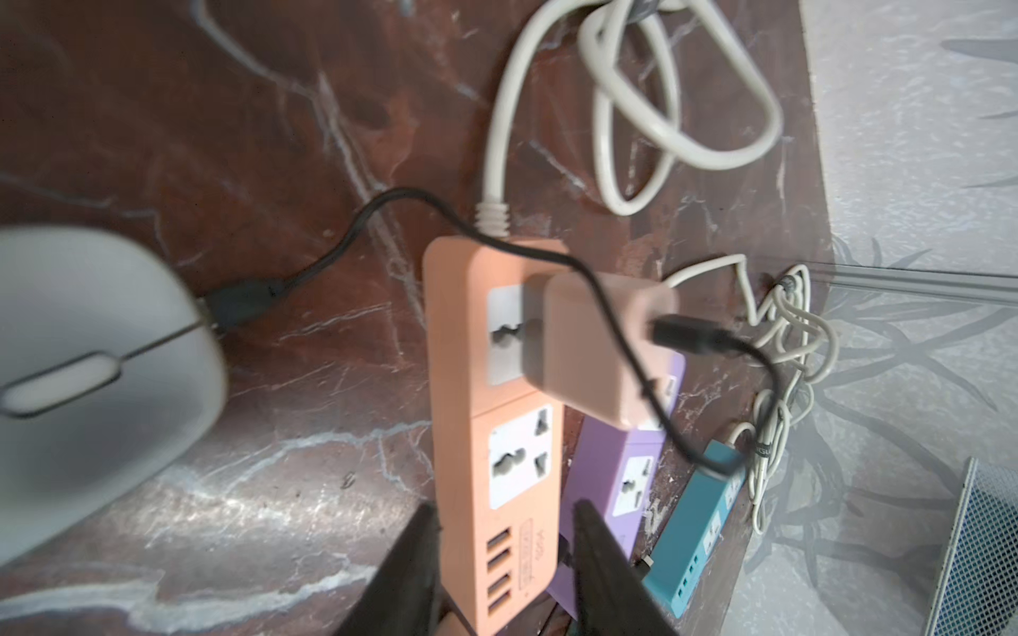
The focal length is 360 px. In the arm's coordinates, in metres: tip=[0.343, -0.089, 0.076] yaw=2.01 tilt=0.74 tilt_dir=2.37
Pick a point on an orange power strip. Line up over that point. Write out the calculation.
Orange power strip: pixel (496, 441)
Where the gripper would land: (401, 422)
Gap right in the picture ≈ 0.024 m
Gap up in the picture ≈ -0.003 m
Picture right, in the arm's axes = (cos(yaw), sin(yaw)) = (cos(2.01), sin(2.01)) = (-0.425, 0.905)
Picture up, in the arm's axes = (-sin(yaw), cos(yaw)) = (-0.905, -0.425)
Move = gap right × picture right + gap up × picture up = 0.024 × (-0.425, 0.905) + (-0.003) × (-0.905, -0.425) = (-0.007, 0.023) m
Target = tip + move = (0.343, -0.089) + (-0.007, 0.023) = (0.336, -0.066) m
Distance to move = √((-0.007)² + 0.023²) = 0.024 m
Already lined up (within 0.02 m)? 0.024 ≥ 0.02, so no
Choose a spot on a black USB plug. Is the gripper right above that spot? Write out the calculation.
Black USB plug: pixel (689, 333)
Where the gripper would land: (401, 422)
Gap right in the picture ≈ 0.041 m
Gap up in the picture ≈ 0.045 m
Picture right, in the arm's axes = (cos(yaw), sin(yaw)) = (cos(2.01), sin(2.01)) = (-0.425, 0.905)
Picture up, in the arm's axes = (-sin(yaw), cos(yaw)) = (-0.905, -0.425)
Move = gap right × picture right + gap up × picture up = 0.041 × (-0.425, 0.905) + 0.045 × (-0.905, -0.425) = (-0.058, 0.018) m
Target = tip + move = (0.343, -0.089) + (-0.058, 0.018) = (0.285, -0.071) m
Distance to move = √((-0.058)² + 0.018²) = 0.061 m
Lined up (within 0.02 m)? 0.061 ≥ 0.02, so no
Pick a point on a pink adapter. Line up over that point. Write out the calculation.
Pink adapter: pixel (601, 347)
Where the gripper would land: (401, 422)
Gap right in the picture ≈ 0.034 m
Gap up in the picture ≈ 0.038 m
Picture right, in the arm's axes = (cos(yaw), sin(yaw)) = (cos(2.01), sin(2.01)) = (-0.425, 0.905)
Picture up, in the arm's axes = (-sin(yaw), cos(yaw)) = (-0.905, -0.425)
Move = gap right × picture right + gap up × picture up = 0.034 × (-0.425, 0.905) + 0.038 × (-0.905, -0.425) = (-0.049, 0.015) m
Target = tip + move = (0.343, -0.089) + (-0.049, 0.015) = (0.294, -0.074) m
Distance to move = √((-0.049)² + 0.015²) = 0.051 m
Already lined up (within 0.02 m)? 0.051 ≥ 0.02, so no
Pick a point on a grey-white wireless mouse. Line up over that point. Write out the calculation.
Grey-white wireless mouse: pixel (94, 374)
Where the gripper would land: (401, 422)
Gap right in the picture ≈ -0.071 m
Gap up in the picture ≈ 0.044 m
Picture right, in the arm's axes = (cos(yaw), sin(yaw)) = (cos(2.01), sin(2.01)) = (-0.425, 0.905)
Picture up, in the arm's axes = (-sin(yaw), cos(yaw)) = (-0.905, -0.425)
Move = gap right × picture right + gap up × picture up = -0.071 × (-0.425, 0.905) + 0.044 × (-0.905, -0.425) = (-0.010, -0.083) m
Target = tip + move = (0.343, -0.089) + (-0.010, -0.083) = (0.333, -0.172) m
Distance to move = √((-0.010)² + (-0.083)²) = 0.084 m
Already lined up (within 0.02 m)? 0.084 ≥ 0.02, so no
